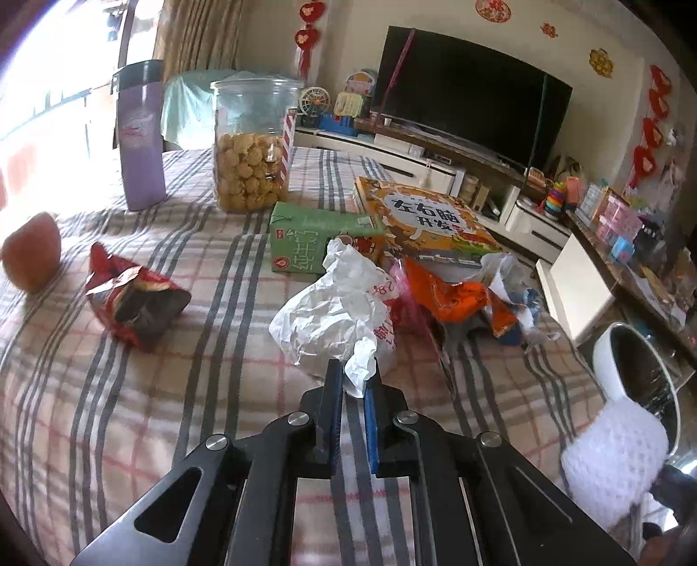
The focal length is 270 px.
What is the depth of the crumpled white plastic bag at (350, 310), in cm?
13.4
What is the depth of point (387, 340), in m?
0.119
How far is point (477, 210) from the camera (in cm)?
148.9
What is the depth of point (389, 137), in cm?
144.5
